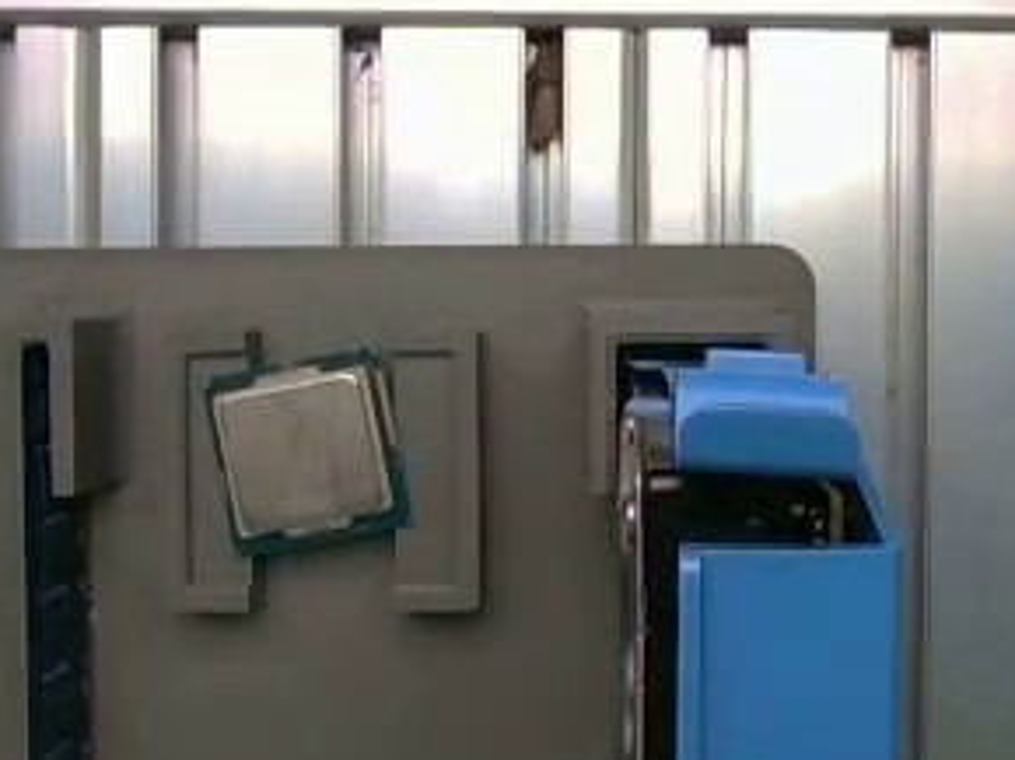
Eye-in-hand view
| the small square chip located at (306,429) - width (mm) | 36 |
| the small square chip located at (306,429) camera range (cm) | 28.2 |
